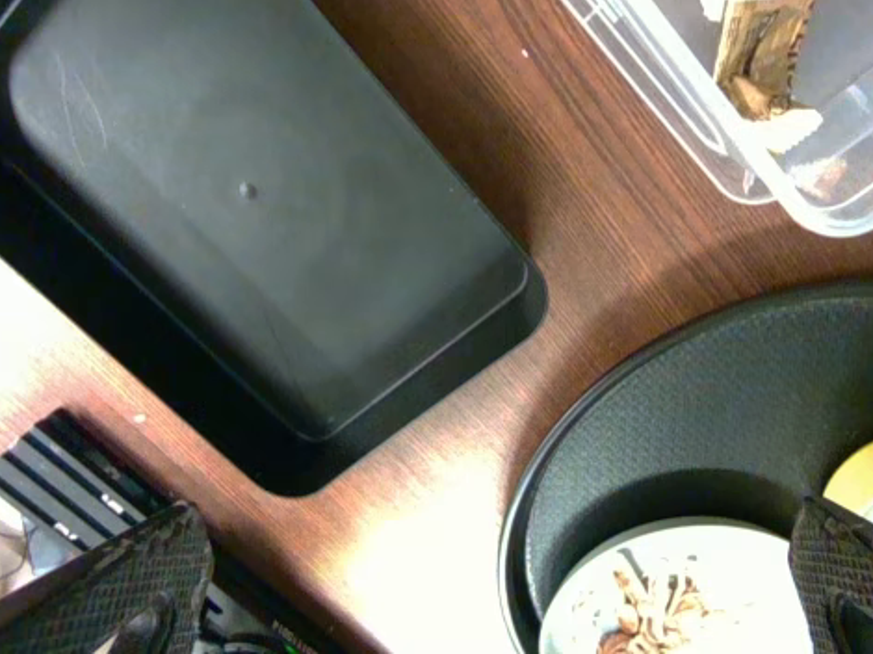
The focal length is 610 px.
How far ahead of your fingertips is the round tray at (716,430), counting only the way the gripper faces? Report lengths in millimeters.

201 mm

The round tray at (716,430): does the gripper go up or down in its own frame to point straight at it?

Down

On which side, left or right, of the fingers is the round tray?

Right

